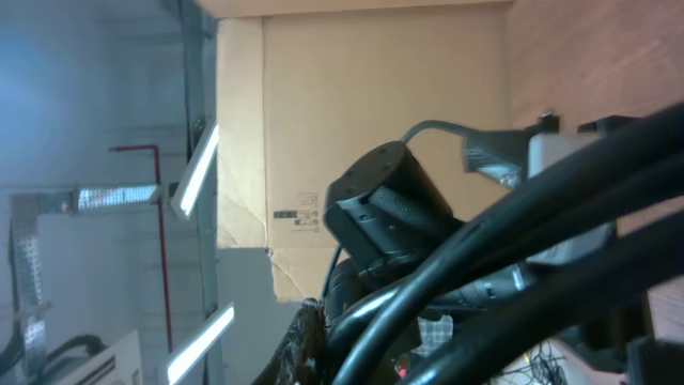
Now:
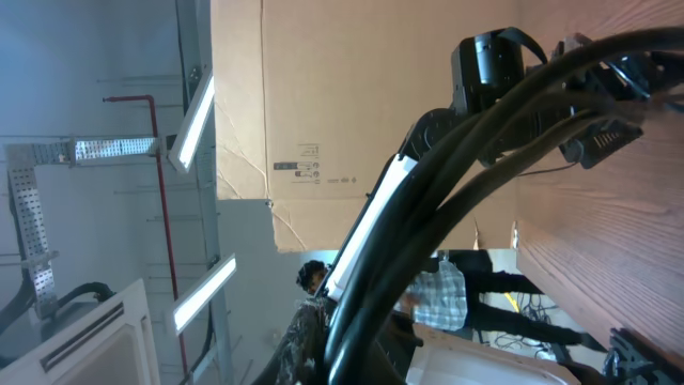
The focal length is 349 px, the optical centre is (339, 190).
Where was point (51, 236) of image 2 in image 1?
[47, 286]
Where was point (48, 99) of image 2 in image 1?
[56, 150]
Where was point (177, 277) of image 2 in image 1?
[173, 328]
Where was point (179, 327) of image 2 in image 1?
[171, 383]
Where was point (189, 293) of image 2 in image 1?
[184, 345]
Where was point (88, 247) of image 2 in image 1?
[83, 297]
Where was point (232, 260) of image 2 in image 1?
[230, 309]
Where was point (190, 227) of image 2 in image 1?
[189, 275]
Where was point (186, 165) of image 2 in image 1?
[187, 212]
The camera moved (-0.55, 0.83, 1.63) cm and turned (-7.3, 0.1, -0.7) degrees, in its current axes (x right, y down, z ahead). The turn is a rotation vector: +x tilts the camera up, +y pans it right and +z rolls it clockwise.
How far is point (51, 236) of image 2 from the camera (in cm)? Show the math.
Match in image 1: (47, 286)
Lens distortion: small
Without the rotation = (47, 286) rotated by (7.3, -0.1, 0.7) degrees = (53, 236)
Shift in x = 53 − 51 = 2 px, too small to triangulate
Depth by eye ≈ 261.5 cm
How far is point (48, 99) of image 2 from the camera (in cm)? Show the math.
Match in image 1: (56, 150)
Lens distortion: small
Without the rotation = (56, 150) rotated by (7.3, -0.1, 0.7) degrees = (49, 100)
Shift in x = 49 − 48 = 1 px, too small to triangulate
Depth by eye ≈ 257.6 cm
